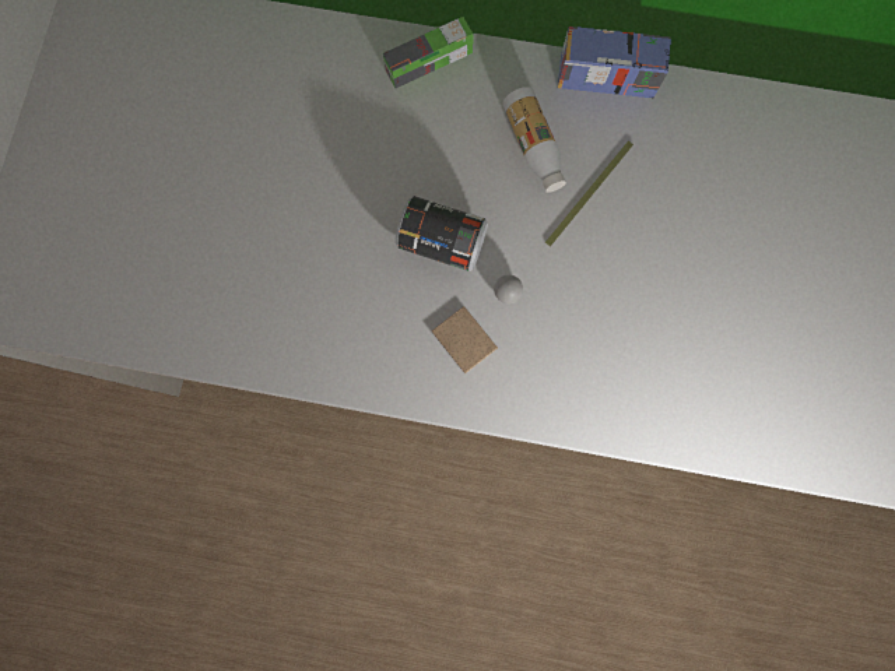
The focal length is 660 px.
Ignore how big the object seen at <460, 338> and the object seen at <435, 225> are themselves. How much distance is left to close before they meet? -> 2 inches
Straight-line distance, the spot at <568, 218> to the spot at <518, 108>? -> 7 inches
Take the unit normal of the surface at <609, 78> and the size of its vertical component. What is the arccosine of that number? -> 90 degrees
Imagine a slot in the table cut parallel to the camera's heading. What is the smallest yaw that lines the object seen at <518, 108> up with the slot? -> 18 degrees
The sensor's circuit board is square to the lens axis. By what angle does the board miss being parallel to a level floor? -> 11 degrees
